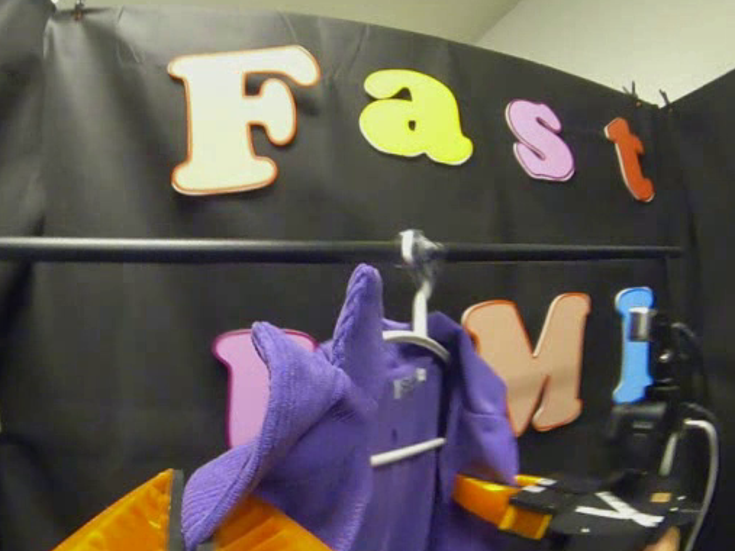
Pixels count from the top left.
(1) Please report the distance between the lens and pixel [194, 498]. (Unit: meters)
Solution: ~0.111 meters.
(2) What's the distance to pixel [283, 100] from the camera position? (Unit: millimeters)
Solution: ~713 millimeters.
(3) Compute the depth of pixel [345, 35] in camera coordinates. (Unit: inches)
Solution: ~32.8 inches.
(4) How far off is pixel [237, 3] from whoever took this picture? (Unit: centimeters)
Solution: ~170.1 centimeters.
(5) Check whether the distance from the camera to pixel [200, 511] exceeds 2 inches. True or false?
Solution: True.
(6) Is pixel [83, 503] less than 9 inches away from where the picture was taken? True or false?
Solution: False.
